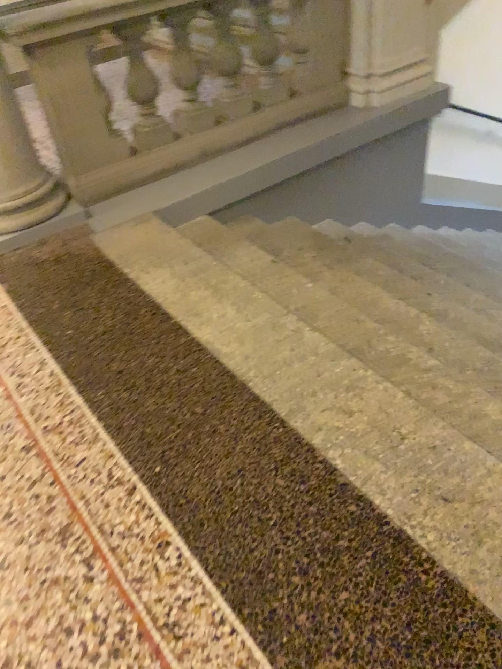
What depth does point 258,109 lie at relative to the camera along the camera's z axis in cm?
343

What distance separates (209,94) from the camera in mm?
4258

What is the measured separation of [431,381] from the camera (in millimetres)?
1993

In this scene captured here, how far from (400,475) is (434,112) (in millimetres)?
3159

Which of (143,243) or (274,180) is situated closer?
(143,243)

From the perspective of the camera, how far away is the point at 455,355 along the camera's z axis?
2219 mm

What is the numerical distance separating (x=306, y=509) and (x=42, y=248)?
1.89 metres

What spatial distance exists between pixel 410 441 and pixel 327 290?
1.09 metres

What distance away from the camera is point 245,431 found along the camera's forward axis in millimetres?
1709

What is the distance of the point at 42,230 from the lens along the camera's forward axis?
108 inches

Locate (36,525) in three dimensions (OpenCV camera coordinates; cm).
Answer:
(-59, 55, 153)

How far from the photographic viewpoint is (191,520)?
1.49 m

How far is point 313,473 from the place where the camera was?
5.13 ft

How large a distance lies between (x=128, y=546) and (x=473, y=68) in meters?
4.16

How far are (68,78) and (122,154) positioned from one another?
1.72 feet

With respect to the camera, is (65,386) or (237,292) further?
(237,292)

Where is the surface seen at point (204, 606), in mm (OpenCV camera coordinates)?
(-109, 660, 1310)

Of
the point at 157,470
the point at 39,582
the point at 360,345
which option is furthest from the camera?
the point at 360,345

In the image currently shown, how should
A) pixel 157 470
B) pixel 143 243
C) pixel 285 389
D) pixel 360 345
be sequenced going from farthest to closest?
1. pixel 143 243
2. pixel 360 345
3. pixel 285 389
4. pixel 157 470

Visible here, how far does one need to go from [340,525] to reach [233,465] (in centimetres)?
35

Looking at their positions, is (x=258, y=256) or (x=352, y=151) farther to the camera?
(x=352, y=151)

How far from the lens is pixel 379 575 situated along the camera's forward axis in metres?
1.33

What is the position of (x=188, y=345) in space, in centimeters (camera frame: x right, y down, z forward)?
(-23, 6, 204)
